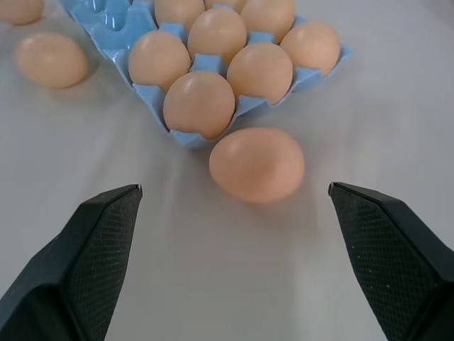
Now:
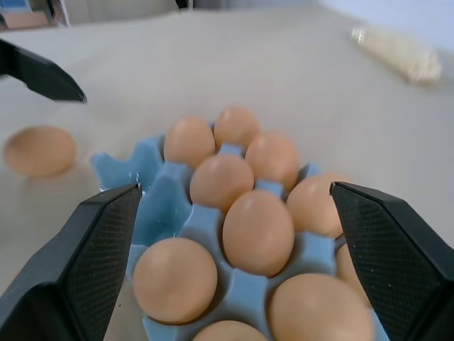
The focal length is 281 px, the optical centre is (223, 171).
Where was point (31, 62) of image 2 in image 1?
out of view
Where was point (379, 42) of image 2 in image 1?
out of view
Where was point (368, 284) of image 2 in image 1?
on the gripper
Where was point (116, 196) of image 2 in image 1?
on the gripper
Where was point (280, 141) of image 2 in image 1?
out of view
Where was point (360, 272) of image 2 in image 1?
on the gripper
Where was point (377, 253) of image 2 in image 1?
on the gripper
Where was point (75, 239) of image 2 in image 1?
on the gripper
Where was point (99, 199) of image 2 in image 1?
on the gripper
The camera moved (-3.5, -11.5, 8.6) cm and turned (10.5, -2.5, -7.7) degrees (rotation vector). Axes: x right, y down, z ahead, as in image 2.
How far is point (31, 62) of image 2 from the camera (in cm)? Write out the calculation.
Same point in image 1: out of view, so can't triangulate
Estimated depth ≈ 20.0 cm
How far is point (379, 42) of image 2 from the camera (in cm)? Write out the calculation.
Same point in image 1: out of view, so can't triangulate
Estimated depth ≈ 51.5 cm
